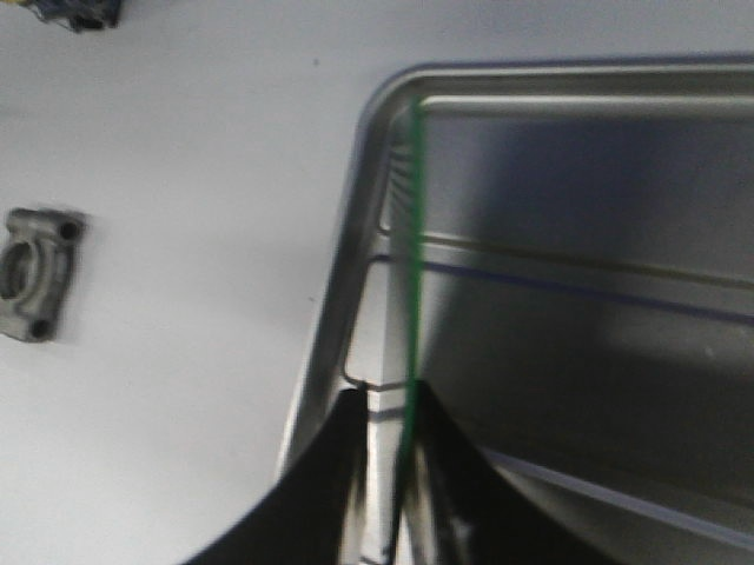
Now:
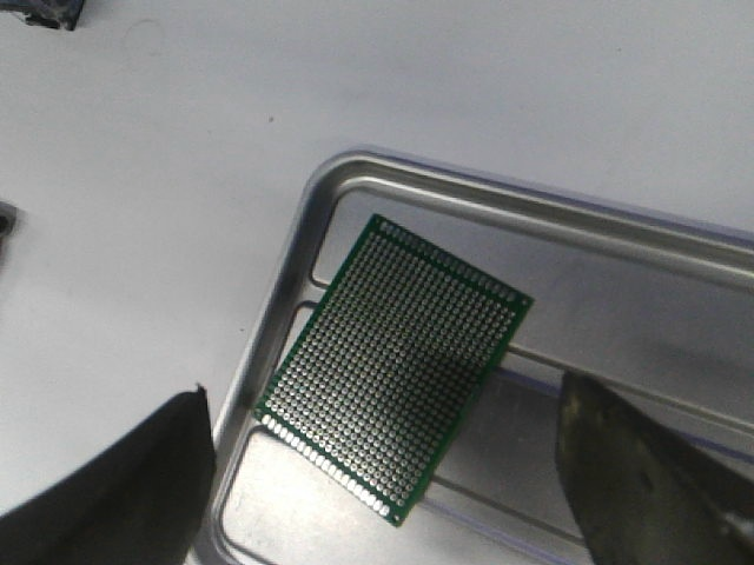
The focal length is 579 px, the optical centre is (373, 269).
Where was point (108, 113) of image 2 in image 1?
[155, 97]
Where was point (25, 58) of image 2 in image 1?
[76, 63]
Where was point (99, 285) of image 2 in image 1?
[164, 276]
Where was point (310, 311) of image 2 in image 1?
[383, 265]
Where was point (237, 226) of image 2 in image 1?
[293, 187]
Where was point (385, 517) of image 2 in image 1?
hidden
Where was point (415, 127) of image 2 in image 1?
[480, 27]
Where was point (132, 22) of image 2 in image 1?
[168, 0]
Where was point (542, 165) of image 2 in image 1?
[653, 30]
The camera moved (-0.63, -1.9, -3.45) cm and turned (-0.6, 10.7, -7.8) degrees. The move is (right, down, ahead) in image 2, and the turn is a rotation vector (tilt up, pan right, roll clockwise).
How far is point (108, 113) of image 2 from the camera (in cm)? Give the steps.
Same point in image 1: (155, 97)
Lens distortion: small
Corrected for the turn = (155, 97) rotated by (0.6, -10.7, 7.8) degrees = (49, 36)
Parallax in y = 36 - 113 = -77 px
Pixels from centre = 36 - 269 = -233 px
Depth = (focal length * move down - pixels from centre * move ahead) / parallax = (579 * (-1.9) - (-233) * (-3.45)) / (-77) = (-1100.1 - 803.85) / (-77) = -1903.95 / (-77) = 24.7 cm
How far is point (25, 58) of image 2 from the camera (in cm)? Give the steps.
Same point in image 1: (76, 63)
Lens distortion: small
Corrected for the turn = (76, 63) rotated by (0.6, -10.7, 7.8) degrees = (-41, -21)
Parallax in y = -21 - 58 = -79 px
Pixels from centre = -21 - 269 = -290 px
Depth = (focal length * move down - pixels from centre * move ahead) / parallax = (579 * (-1.9) - (-290) * (-3.45)) / (-79) = (-1100.1 - 1000.5) / (-79) = -2100.6 / (-79) = 26.6 cm
